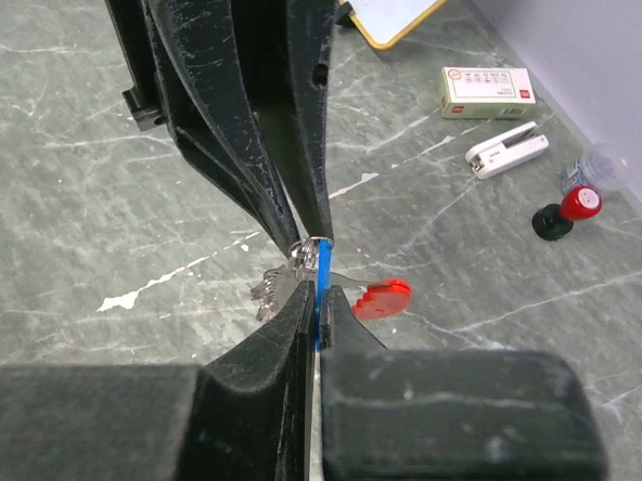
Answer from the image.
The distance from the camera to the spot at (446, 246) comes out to 0.476 metres.
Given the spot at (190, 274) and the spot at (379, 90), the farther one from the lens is the spot at (379, 90).
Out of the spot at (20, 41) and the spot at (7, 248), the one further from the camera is the spot at (20, 41).
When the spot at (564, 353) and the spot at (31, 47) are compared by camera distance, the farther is the spot at (31, 47).
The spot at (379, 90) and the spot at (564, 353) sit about 0.379 metres from each other.
